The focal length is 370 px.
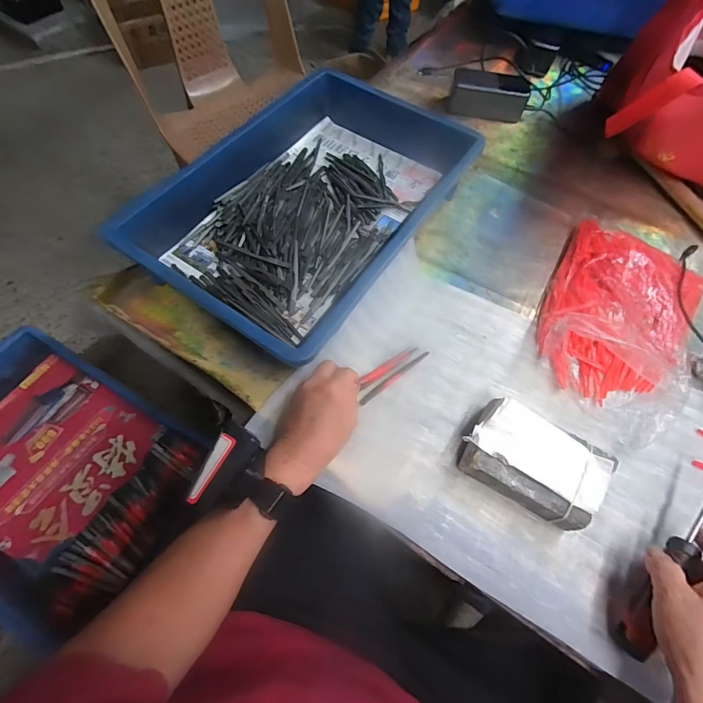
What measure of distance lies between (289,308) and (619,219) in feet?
1.74

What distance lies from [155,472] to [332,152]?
564 mm

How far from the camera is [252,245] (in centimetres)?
48.3

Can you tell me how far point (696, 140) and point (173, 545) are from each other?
0.77 metres

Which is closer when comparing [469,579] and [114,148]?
[469,579]

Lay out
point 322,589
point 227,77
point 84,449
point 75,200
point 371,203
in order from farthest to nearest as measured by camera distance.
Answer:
1. point 75,200
2. point 227,77
3. point 84,449
4. point 371,203
5. point 322,589

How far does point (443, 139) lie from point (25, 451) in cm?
80.2

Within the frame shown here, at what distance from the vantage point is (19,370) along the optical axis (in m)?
0.62

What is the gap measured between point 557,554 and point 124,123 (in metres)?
1.77

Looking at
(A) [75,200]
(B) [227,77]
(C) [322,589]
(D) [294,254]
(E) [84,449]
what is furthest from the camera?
(A) [75,200]

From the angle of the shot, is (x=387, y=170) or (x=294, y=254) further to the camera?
(x=387, y=170)

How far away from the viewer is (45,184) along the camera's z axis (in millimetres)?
1211

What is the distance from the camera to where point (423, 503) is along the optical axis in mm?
361

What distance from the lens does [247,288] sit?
0.46 meters

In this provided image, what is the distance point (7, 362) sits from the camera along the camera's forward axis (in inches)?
23.58

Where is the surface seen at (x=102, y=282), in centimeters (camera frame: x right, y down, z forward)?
(-33.0, -9.1, 49.0)

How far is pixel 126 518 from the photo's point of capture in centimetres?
50.1

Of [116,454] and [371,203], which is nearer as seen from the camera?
[371,203]

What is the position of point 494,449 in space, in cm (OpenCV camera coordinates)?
(13.9, 9.5, 35.8)

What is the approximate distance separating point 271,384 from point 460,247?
320 millimetres

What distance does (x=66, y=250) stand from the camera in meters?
1.07

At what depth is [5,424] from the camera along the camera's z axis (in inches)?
23.73

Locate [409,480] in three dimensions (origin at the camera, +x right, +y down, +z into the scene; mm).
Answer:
(59, 130, 373)
